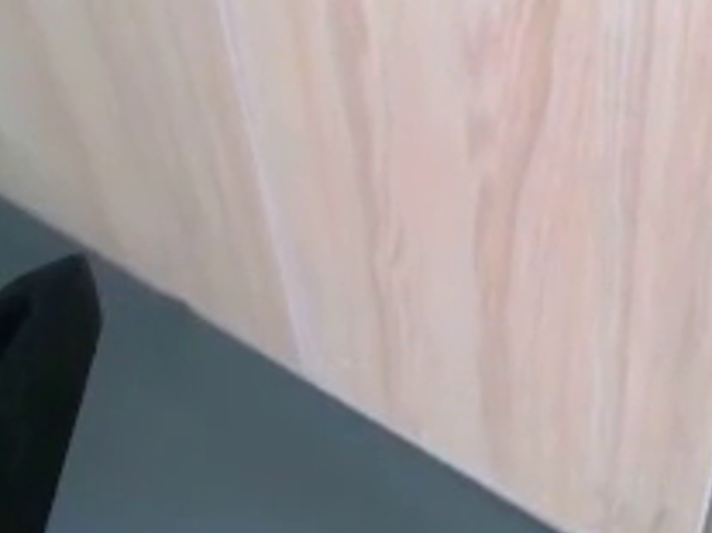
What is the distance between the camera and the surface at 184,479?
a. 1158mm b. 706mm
a

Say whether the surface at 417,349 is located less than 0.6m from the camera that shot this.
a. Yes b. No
b

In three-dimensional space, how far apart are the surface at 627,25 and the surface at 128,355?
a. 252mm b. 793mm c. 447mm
b

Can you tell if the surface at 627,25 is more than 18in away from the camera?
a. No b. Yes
b

